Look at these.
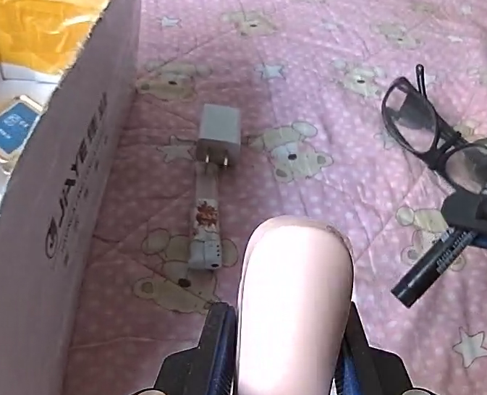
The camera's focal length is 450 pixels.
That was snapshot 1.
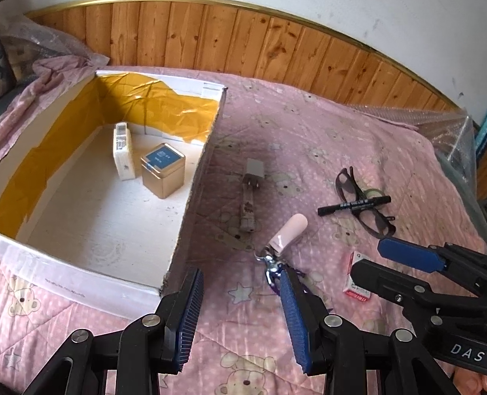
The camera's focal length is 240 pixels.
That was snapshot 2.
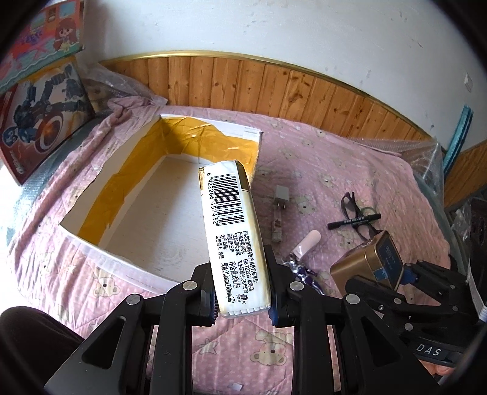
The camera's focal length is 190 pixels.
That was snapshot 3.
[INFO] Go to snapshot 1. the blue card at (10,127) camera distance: 0.250 m
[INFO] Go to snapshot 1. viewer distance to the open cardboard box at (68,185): 0.200 m
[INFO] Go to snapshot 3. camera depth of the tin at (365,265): 0.116 m
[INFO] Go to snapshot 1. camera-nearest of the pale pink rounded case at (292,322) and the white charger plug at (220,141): The pale pink rounded case
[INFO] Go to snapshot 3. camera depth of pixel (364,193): 0.454 m
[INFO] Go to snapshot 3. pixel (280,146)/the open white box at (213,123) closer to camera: The open white box at (213,123)
